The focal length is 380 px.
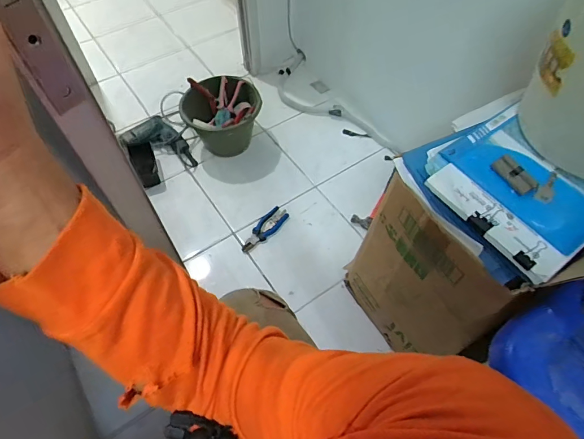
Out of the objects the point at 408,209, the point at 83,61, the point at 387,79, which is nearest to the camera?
the point at 408,209

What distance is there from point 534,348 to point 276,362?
0.40 meters

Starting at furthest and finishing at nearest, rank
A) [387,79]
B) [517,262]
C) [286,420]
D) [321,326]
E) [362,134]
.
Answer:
[362,134], [387,79], [321,326], [517,262], [286,420]

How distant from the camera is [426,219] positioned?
23.42 inches

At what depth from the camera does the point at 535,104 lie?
0.63 metres

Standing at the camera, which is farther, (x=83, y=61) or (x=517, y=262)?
(x=83, y=61)

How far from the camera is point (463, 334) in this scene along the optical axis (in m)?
0.66

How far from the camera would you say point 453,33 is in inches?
31.79

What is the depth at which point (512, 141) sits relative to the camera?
0.61m

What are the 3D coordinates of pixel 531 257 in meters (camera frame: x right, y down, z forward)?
(0.324, 0.051, 0.519)

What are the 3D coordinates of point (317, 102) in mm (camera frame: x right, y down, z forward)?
(95, -432, 1415)

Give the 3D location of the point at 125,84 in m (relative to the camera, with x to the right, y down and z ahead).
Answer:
(-0.658, -0.533, 1.520)

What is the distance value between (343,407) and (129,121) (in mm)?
1337

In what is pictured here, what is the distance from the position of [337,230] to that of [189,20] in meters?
1.26

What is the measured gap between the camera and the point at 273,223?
1.13 m

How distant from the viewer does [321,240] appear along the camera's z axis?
3.659 feet

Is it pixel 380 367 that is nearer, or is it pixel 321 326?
pixel 380 367

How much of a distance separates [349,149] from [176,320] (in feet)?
3.40

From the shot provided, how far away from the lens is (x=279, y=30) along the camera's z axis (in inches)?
53.81

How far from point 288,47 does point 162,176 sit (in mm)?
682

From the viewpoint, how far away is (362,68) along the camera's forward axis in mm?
1236

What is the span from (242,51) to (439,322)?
1214 millimetres

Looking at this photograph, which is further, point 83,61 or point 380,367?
point 83,61
